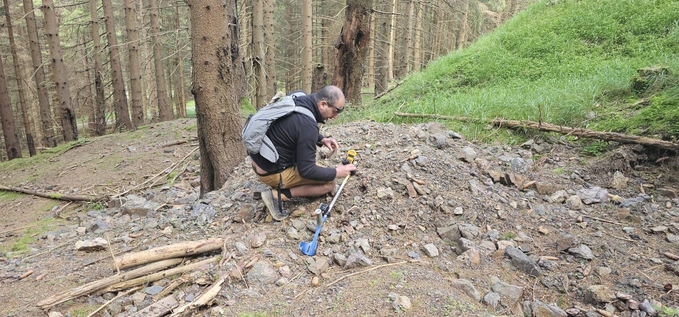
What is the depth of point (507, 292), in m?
2.66
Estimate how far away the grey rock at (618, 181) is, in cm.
396.5
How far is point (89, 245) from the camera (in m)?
3.41
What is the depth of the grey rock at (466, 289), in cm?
268.6
